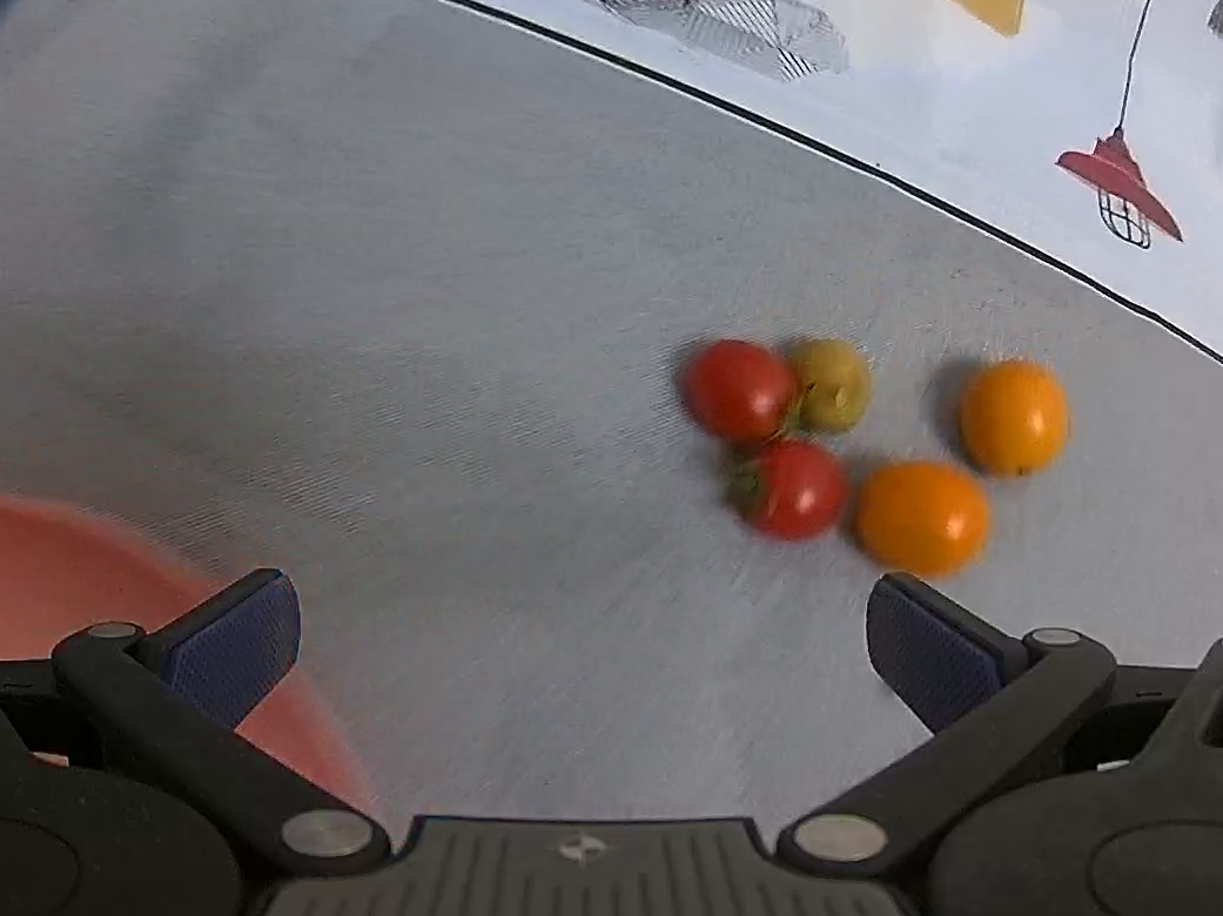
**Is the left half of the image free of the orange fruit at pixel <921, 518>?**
yes

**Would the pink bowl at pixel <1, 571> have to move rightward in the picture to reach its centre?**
yes

